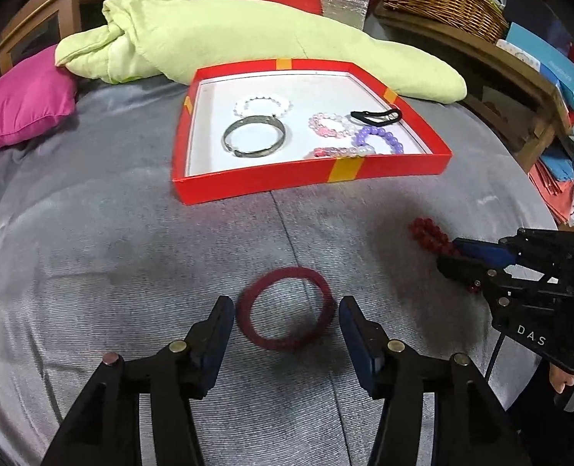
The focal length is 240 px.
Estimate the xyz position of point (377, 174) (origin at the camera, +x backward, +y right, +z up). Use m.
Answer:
(-0.197, 0.082, 0.053)

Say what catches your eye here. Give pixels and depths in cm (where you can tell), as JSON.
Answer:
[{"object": "magenta cushion", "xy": [19, 104]}, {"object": "light green quilt", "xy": [246, 35]}, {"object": "white bead bracelet", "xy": [262, 105]}, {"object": "maroon ring", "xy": [284, 308]}, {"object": "grey cloth", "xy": [92, 254], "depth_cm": 13.5}, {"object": "wicker basket", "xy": [438, 0]}]

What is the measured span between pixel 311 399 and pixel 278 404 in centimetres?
1.8

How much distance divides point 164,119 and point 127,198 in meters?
0.15

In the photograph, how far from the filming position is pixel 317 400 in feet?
0.33

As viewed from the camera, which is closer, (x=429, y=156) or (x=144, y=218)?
(x=144, y=218)

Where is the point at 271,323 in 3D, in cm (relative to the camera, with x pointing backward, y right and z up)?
(-12.4, -0.9, -5.0)

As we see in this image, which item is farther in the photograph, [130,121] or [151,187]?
[130,121]

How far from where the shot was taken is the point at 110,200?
167mm

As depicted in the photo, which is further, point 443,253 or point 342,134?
point 342,134

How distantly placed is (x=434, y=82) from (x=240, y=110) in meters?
0.42

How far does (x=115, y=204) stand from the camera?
0.17m

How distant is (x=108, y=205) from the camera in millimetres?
163

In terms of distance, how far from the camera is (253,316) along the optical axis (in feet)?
0.41

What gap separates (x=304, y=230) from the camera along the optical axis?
0.16 m

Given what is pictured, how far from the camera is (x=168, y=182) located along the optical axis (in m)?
0.18

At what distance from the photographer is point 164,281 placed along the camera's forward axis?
0.13 metres

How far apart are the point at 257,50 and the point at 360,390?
16.86 inches
